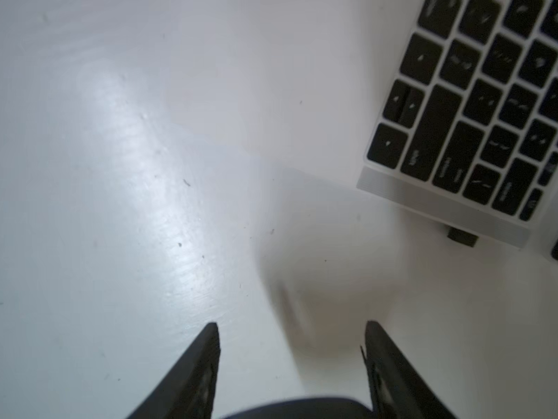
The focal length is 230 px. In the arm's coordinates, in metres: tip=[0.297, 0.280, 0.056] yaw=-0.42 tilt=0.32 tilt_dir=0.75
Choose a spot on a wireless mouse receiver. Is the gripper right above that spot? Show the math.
Wireless mouse receiver: pixel (461, 236)
Spot straight below the gripper: (276, 289)
Error right in the picture ≈ 0.108 m
Error up in the picture ≈ 0.028 m
Picture right, in the arm's axes = (cos(yaw), sin(yaw)) = (cos(-0.42), sin(-0.42)) = (0.913, -0.408)
Picture up, in the arm's axes = (-sin(yaw), cos(yaw)) = (0.408, 0.913)
Move = error right × picture right + error up × picture up = 0.108 × (0.913, -0.408) + 0.028 × (0.408, 0.913) = (0.110, -0.018) m
Target = tip + move = (0.297, 0.280) + (0.110, -0.018) = (0.407, 0.262) m
Length of the move = √(0.110² + (-0.018)²) = 0.111 m
Lined up (within 0.02 m)? 0.111 ≥ 0.02, so no
